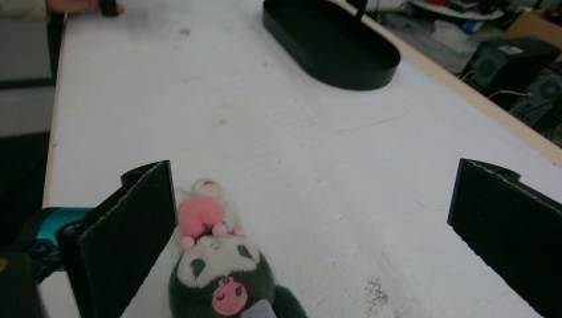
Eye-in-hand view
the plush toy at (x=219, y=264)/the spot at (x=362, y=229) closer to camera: The plush toy at (x=219, y=264).
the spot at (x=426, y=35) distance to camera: 2.304m.
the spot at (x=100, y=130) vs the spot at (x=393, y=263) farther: The spot at (x=100, y=130).
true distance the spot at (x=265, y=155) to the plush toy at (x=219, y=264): 0.151m.
